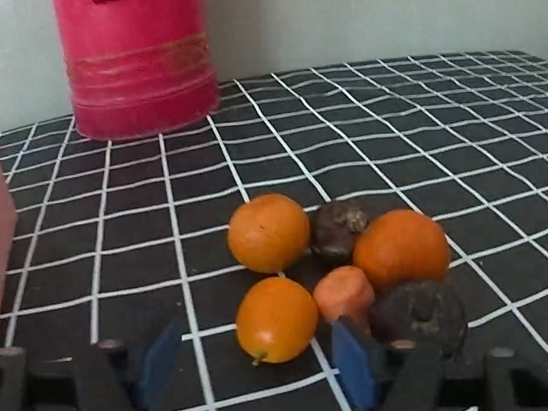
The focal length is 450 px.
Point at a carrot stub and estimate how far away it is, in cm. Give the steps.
Location: (344, 294)
Edges: (313, 290), (374, 299)
Span in the image = √((374 - 313)² + (299 - 290)²) = 62 px
Real span ≈ 2.4 cm
Distance = focal length · real span / span in the image = 450 · 2.4 / 62 = 17.4 cm
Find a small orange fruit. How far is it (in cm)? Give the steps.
Location: (276, 321)
Edges: (244, 352), (306, 290)
Span in the image = √((306 - 244)² + (352 - 290)²) = 88 px
Real span ≈ 3.3 cm
Distance = focal length · real span / span in the image = 450 · 3.3 / 88 = 16.9 cm
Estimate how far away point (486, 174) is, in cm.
28.1
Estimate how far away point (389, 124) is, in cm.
35.9
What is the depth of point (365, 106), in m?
0.400
